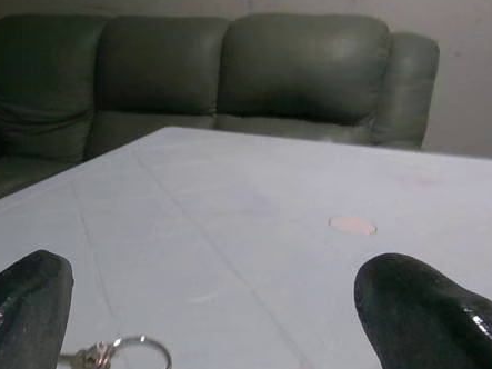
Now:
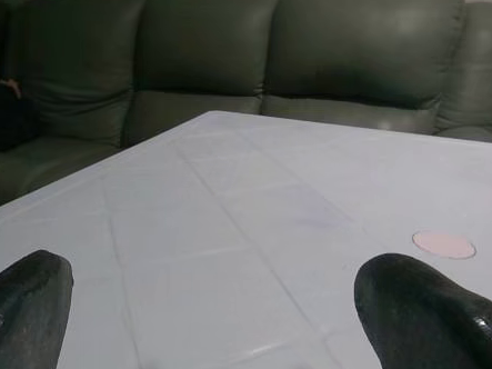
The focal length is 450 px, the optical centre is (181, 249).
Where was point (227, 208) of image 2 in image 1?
[180, 203]
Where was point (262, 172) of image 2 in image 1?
[211, 176]
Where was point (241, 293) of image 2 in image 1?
[191, 263]
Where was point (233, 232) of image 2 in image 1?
[185, 221]
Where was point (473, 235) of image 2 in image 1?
[378, 218]
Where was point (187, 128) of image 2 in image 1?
[145, 142]
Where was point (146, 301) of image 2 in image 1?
[114, 271]
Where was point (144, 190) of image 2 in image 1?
[109, 191]
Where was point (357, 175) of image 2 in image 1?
[291, 176]
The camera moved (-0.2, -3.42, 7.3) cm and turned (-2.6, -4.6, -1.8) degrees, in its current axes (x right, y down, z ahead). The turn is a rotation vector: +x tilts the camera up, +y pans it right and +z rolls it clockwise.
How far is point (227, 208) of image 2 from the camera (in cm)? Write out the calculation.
In image 1: (180, 203)
Lens distortion: small
With the camera's turn undone = (180, 203) rotated by (2.6, 4.6, 1.8) degrees = (218, 183)
Parallax in y = 183 - 208 = -25 px
Pixels from centre = 183 - 249 = -66 px
Depth = (focal length * move down - pixels from centre * move ahead) / parallax = (450 * (-3.42) - (-66) * 7.3) / (-25) = (-1539 - (-481.8)) / (-25) = -1057.2 / (-25) = 42.3 cm
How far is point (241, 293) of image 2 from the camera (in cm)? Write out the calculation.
In image 1: (191, 263)
Lens distortion: small
With the camera's turn undone = (191, 263) rotated by (2.6, 4.6, 1.8) degrees = (227, 243)
Parallax in y = 243 - 293 = -50 px
Pixels from centre = 243 - 249 = -6 px
Depth = (focal length * move down - pixels from centre * move ahead) / parallax = (450 * (-3.42) - (-6) * 7.3) / (-50) = (-1539 - (-43.8)) / (-50) = -1495.2 / (-50) = 29.9 cm
